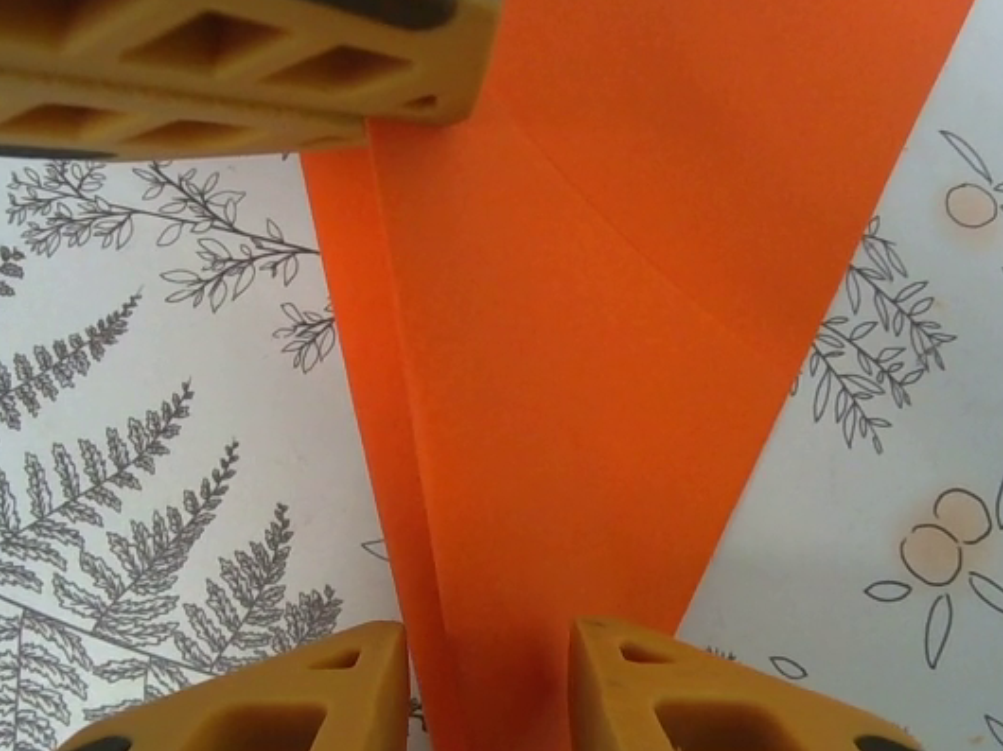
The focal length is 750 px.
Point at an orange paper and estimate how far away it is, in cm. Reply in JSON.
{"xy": [598, 265], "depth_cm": 11.4}
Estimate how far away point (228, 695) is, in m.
0.073
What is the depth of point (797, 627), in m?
0.113
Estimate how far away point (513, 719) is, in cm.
10.6
